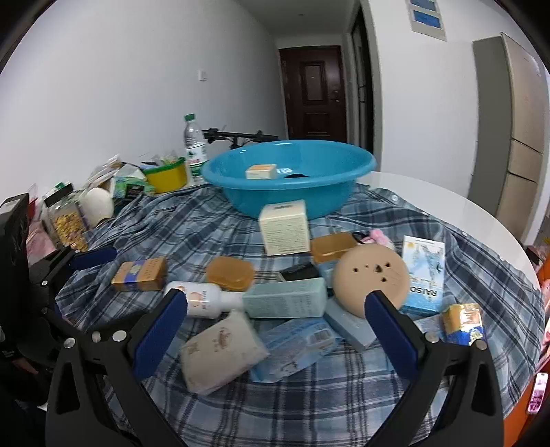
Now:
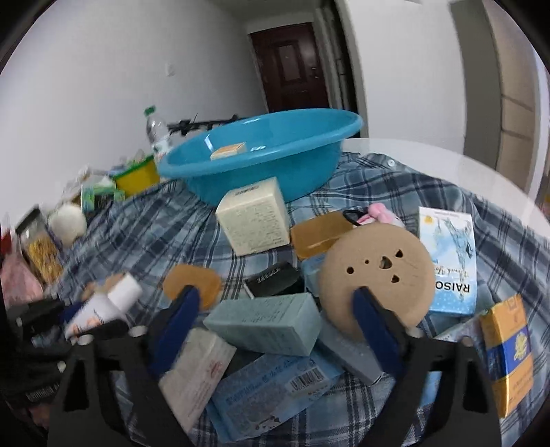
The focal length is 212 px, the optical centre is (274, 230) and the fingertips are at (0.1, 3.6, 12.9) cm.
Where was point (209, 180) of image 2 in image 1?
[245, 193]
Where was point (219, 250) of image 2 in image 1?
[251, 249]
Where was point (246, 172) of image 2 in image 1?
[282, 192]
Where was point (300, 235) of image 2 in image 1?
[318, 246]
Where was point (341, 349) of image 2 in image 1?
[344, 322]
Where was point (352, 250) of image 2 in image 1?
[356, 259]
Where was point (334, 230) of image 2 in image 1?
[344, 245]
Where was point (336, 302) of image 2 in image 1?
[343, 291]
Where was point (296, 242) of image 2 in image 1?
[314, 251]
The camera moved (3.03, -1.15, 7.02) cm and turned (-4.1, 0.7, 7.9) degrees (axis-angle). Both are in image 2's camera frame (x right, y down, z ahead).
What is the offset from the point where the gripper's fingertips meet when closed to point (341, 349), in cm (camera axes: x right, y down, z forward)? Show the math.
Match in image 1: (344, 322)
Lens distortion: too large to triangulate
Estimated depth ≈ 11.1 cm
Right of the camera ≈ 4.2 cm
Down from the camera ≈ 7.3 cm
From the fingertips = (right, down, depth) − fingertips = (4.2, 7.3, 11.1) − (0.1, 3.6, 12.9) = (4.1, 3.7, -1.8) cm
If I closed now, would that point be between the fingertips? no
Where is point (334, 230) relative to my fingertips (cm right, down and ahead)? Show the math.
Match in image 1: (344, 245)
Lens distortion: too large to triangulate
Estimated depth ≈ 19.3 cm
Right of the camera = (x − centre x) × depth / focal length = (334 − 274) × 19.3 / 212 = 5.5 cm
Down from the camera = (y − centre y) × depth / focal length = (230 − 230) × 19.3 / 212 = 0.0 cm
From the fingertips = (right, down, depth) − fingertips = (5.5, 0.0, 19.3) − (0.1, 3.6, 12.9) = (5.4, -3.6, 6.4) cm
If I closed now, would that point be between the fingertips? no
